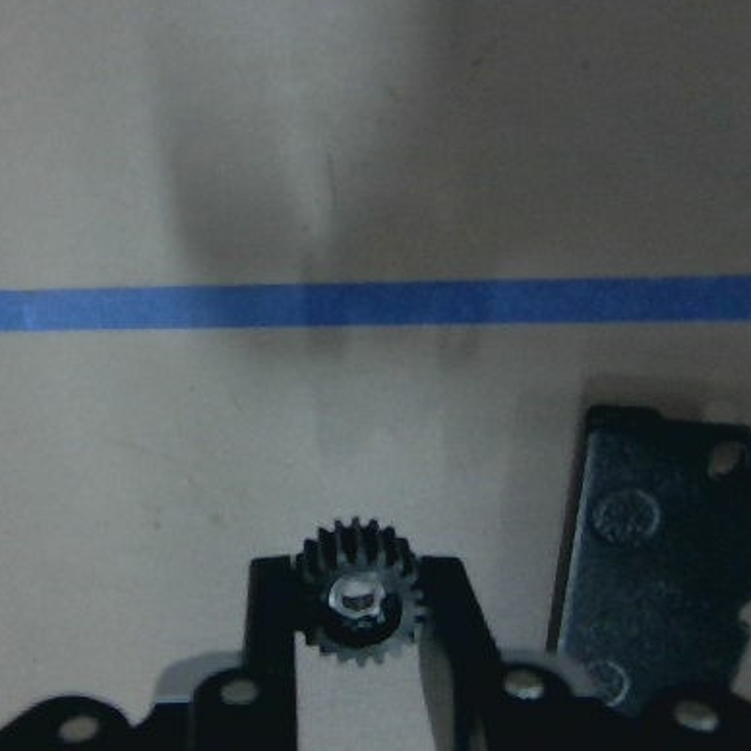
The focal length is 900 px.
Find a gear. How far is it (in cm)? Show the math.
Position in the image: (355, 571)
Endpoints: (351, 523), (368, 658)
Size in pixels = √((368 − 351)² + (658 − 523)²) = 136 px
Physical size ≈ 2.2 cm
Distance from the camera = focal length × physical size ÷ size in pixels = 900 × 2.2 ÷ 136 = 14.6 cm
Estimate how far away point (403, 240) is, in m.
0.188
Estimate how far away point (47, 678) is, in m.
0.240
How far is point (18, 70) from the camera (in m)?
0.185
